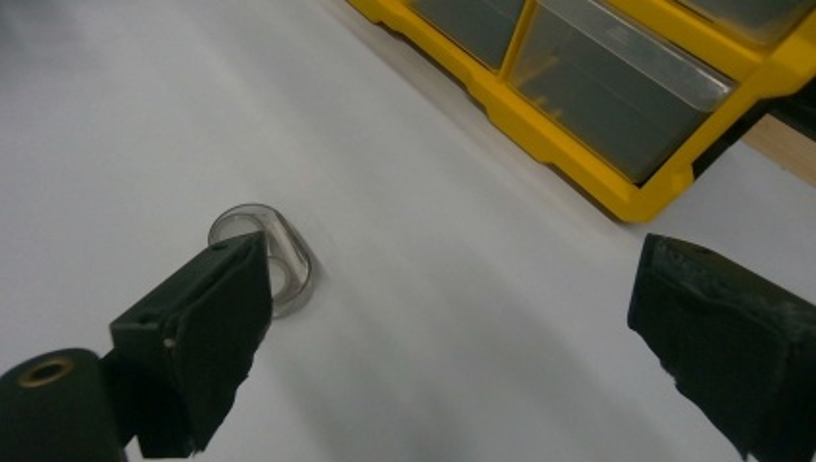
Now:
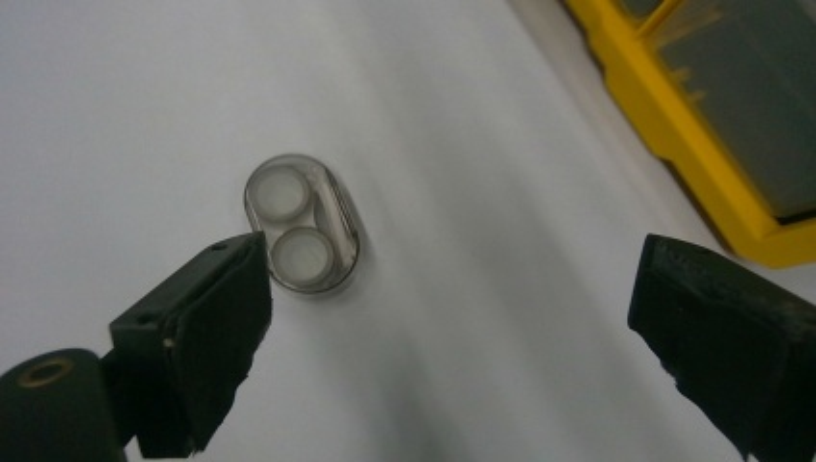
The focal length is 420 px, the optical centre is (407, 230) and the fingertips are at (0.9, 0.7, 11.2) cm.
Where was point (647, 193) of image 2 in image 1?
[543, 191]
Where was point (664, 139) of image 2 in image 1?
[543, 148]
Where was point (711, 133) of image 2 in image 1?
[573, 136]
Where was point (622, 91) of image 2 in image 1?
[502, 121]
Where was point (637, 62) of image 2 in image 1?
[506, 98]
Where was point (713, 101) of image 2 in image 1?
[568, 114]
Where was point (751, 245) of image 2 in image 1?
[625, 208]
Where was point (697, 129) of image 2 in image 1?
[563, 136]
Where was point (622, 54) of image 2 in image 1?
[493, 95]
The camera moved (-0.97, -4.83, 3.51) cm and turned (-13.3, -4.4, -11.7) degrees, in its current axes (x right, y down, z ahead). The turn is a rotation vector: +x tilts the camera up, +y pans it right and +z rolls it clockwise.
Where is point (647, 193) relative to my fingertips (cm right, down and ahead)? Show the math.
Same point in image 1: (543, 191)
Lens distortion: small
Corrected for the turn = (543, 191) rotated by (13.3, 4.4, 11.7) degrees = (602, 121)
Parallax in y = 121 − 193 = -72 px
Pixels from centre = 121 − 230 = -109 px
Depth = (focal length × move down − pixels from centre × move ahead) / parallax = (420 × (-4.83) − (-109) × 3.51) / (-72) = (-2028.6 − (-382.59)) / (-72) = -1646.01 / (-72) = 22.9 cm
Right of the camera = (x − centre x) × depth / focal length = (647 − 407) × 22.9 / 420 = 13.1 cm
Down from the camera = (y − centre y) × depth / focal length = (193 − 230) × 22.9 / 420 = -2.0 cm
From the fingertips = (right, down, depth) − fingertips = (13.1, -2.0, 22.9) − (0.9, 0.7, 11.2) = (12.2, -2.7, 11.7) cm
If I closed now, would that point be between the fingertips? no
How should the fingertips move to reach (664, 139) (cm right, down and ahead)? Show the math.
Same point in image 1: (543, 148)
Lens distortion: small
Corrected for the turn = (543, 148) rotated by (13.3, 4.4, 11.7) degrees = (617, 73)
Parallax in y = 73 − 139 = -66 px
Pixels from centre = 73 − 230 = -157 px
Depth = (focal length × move down − pixels from centre × move ahead) / parallax = (420 × (-4.83) − (-157) × 3.51) / (-66) = (-2028.6 − (-551.07)) / (-66) = -1477.53 / (-66) = 22.4 cm
Right of the camera ≈ 13.9 cm
Down from the camera ≈ -4.9 cm
From the fingertips = (right, down, depth) − fingertips = (13.9, -4.9, 22.4) − (0.9, 0.7, 11.2) = (13.0, -5.6, 11.2) cm
If I closed now, would that point be between the fingertips? no
